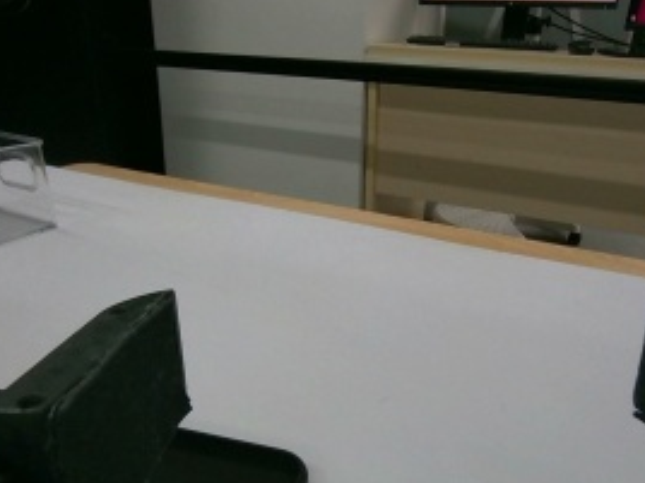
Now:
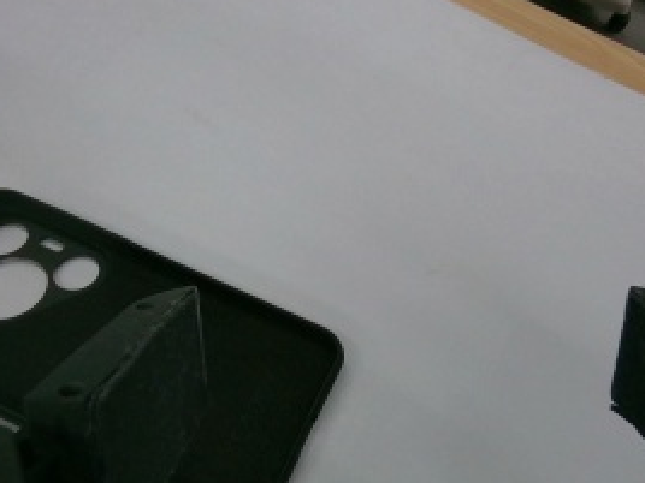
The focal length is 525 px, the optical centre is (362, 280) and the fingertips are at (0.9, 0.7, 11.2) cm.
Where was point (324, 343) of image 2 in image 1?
[285, 466]
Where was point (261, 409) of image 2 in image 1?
out of view
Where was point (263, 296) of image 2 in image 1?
[222, 435]
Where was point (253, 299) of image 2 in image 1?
[213, 437]
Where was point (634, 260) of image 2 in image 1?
[570, 368]
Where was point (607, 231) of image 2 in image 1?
[538, 351]
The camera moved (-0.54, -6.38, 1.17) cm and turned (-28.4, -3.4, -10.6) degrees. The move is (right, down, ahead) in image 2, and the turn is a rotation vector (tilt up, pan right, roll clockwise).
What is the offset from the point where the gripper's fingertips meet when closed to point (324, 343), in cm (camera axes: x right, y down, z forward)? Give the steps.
Same point in image 1: (285, 466)
Lens distortion: small
Corrected for the turn = (285, 466) rotated by (28.4, 3.4, 10.6) degrees = (312, 185)
Disparity in y = 185 - 343 = -158 px
Pixels from centre = 185 - 280 = -95 px
Depth = (focal length × move down - pixels from centre × move ahead) / disparity = (525 × (-6.38) - (-95) × 1.17) / (-158) = (-3349.5 - (-111.15)) / (-158) = -3238.35 / (-158) = 20.5 cm
Right of the camera = (x - centre x) × depth / focal length = (324 - 362) × 20.5 / 525 = -1.5 cm
Down from the camera = (y - centre y) × depth / focal length = (343 - 280) × 20.5 / 525 = 2.5 cm
Offset = (right, down, depth) - fingertips = (-1.5, 2.5, 20.5) - (0.9, 0.7, 11.2) = (-2.4, 1.8, 9.3) cm
Between the fingers? no
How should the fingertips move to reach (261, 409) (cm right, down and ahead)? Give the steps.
Same point in image 1: out of view, so can't triangulate
Depth ≈ 19.1 cm
Right of the camera = (x - centre x) × depth / focal length = (261 - 362) × 19.1 / 525 = -3.7 cm
Down from the camera = (y - centre y) × depth / focal length = (409 - 280) × 19.1 / 525 = 4.7 cm
Offset = (right, down, depth) - fingertips = (-3.7, 4.7, 19.1) - (0.9, 0.7, 11.2) = (-4.6, 4.0, 7.9) cm
Between the fingers? no
